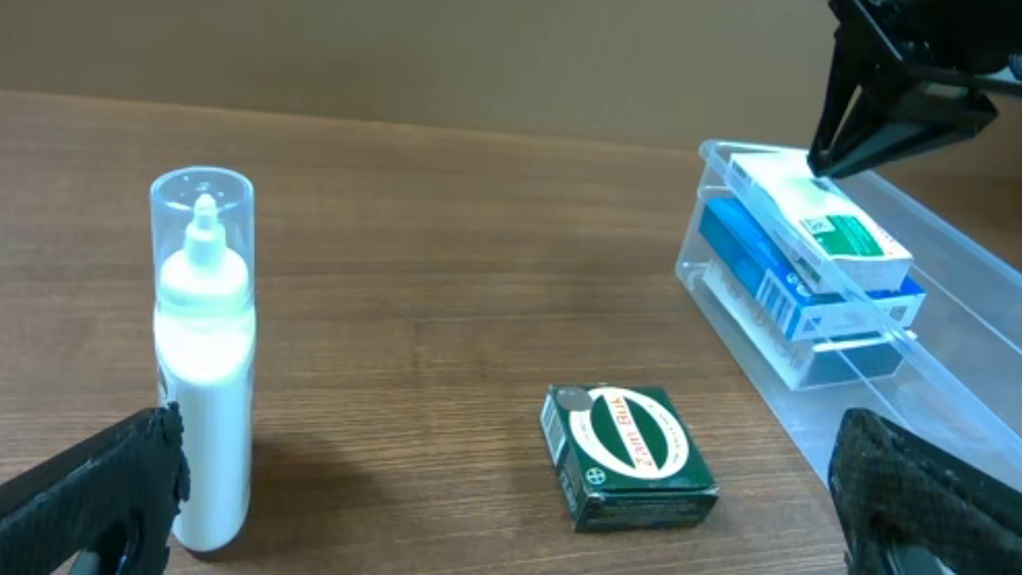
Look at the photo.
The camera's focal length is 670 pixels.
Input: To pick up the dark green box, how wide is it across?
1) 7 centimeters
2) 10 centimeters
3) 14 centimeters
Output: 1
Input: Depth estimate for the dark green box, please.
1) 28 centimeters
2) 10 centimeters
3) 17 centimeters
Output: 1
